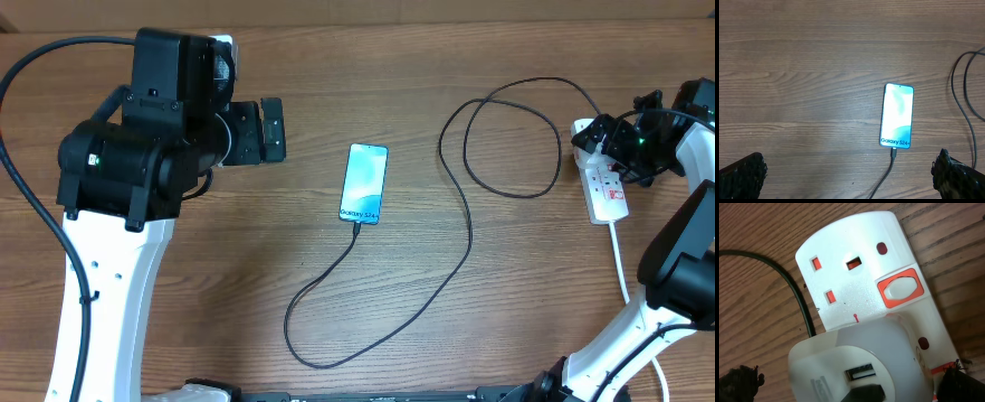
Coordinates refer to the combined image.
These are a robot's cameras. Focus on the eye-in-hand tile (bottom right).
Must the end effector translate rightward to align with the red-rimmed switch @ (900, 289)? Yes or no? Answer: yes
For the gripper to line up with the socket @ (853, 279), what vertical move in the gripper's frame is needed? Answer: Target offset 0.041 metres up.
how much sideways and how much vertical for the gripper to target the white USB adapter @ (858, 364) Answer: That's 0.004 metres to the right and 0.018 metres up.
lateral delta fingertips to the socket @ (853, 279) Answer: About 0.001 metres to the right, I think.
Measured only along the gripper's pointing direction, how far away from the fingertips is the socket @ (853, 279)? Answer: Roughly 0.034 metres.
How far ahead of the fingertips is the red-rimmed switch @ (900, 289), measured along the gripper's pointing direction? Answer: 0.025 metres or so.
